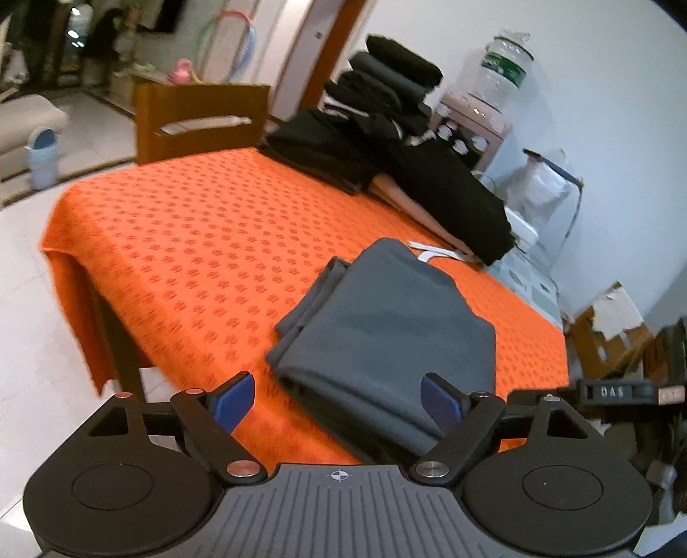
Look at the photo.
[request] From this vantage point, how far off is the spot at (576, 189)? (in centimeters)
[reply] 97.6cm
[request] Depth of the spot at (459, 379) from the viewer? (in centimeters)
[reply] 30.9cm
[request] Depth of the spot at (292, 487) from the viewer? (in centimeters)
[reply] 5.6cm
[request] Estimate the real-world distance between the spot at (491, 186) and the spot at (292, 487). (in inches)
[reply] 52.4in
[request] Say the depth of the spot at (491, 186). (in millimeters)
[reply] 1135mm
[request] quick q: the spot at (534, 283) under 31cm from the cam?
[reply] no
